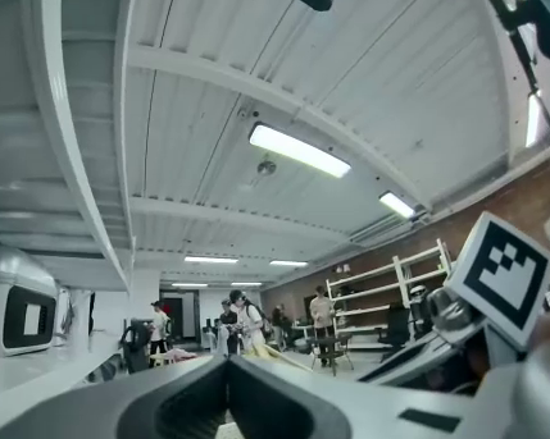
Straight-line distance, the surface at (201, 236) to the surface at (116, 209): 2.80 m.
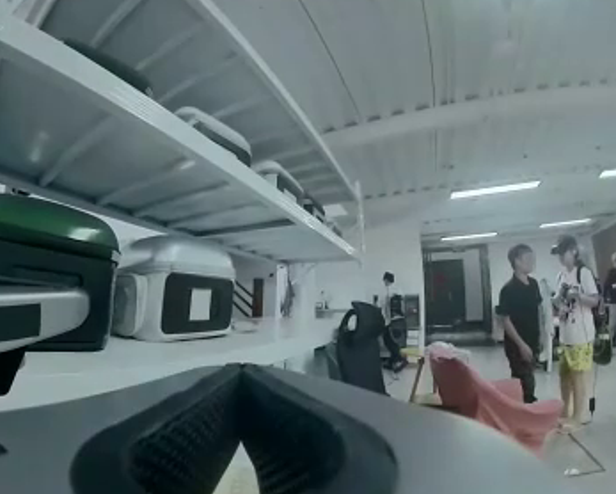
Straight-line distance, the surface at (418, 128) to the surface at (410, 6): 1.18 m.
